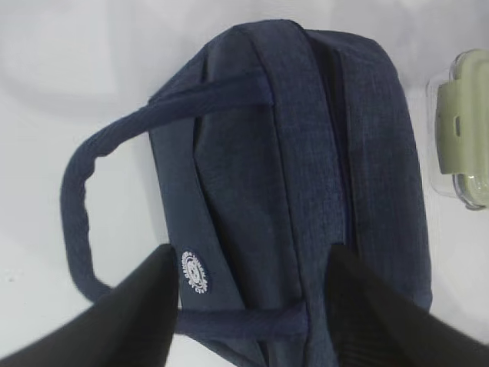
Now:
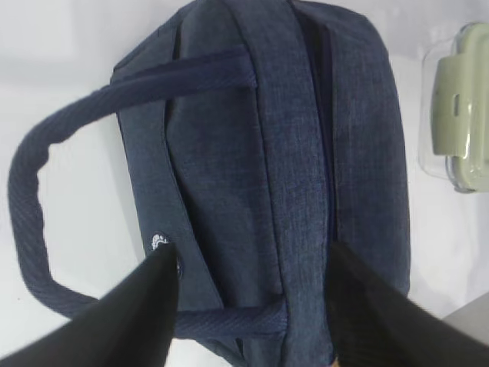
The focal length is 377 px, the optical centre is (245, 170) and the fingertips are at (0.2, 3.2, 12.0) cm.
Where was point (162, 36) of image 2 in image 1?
[191, 68]
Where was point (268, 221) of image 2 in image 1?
[287, 227]
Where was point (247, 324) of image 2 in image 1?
[270, 324]
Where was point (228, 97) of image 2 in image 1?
[249, 116]
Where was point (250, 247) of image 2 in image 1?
[270, 252]
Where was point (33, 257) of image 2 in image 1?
[79, 255]
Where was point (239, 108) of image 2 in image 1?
[258, 124]
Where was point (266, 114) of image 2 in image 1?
[282, 127]
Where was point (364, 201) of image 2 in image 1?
[381, 212]
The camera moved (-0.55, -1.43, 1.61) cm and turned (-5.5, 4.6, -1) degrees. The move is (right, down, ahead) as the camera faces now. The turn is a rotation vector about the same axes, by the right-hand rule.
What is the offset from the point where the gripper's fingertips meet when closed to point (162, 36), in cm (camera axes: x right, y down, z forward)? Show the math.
In image 1: (191, 68)
Lens distortion: small, but the shift is too small to rely on once the turn is undone
Depth by eye: about 26.8 cm
Right of the camera: about -5.8 cm
Down from the camera: about -9.4 cm
From the fingertips = (right, down, depth) - fingertips = (-5.8, -9.4, 26.8) - (0.2, 3.2, 12.0) = (-6.0, -12.6, 14.8) cm
Would closing now pinch that exact spot? no
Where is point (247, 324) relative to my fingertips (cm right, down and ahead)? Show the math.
In image 1: (270, 324)
Lens distortion: small
Without the rotation = (270, 324) rotated by (5.5, -4.6, 1) degrees = (237, 283)
Shift in y = 283 - 324 = -41 px
Pixels from centre = 283 - 170 = 113 px
Depth = (focal length * move down - pixels from centre * move ahead) / shift = (377 * (-1.43) - 113 * 1.61) / (-41) = (-539.11 - 181.93) / (-41) = -721.04 / (-41) = 17.6 cm
Right of the camera = (x - centre x) * depth / focal length = (247 - 245) * 17.6 / 377 = 0.1 cm
Down from the camera = (y - centre y) * depth / focal length = (324 - 170) * 17.6 / 377 = 7.2 cm
From the fingertips = (right, down, depth) - fingertips = (0.1, 7.2, 17.6) - (0.2, 3.2, 12.0) = (-0.1, 4.0, 5.6) cm
Would closing now pinch that exact spot? no
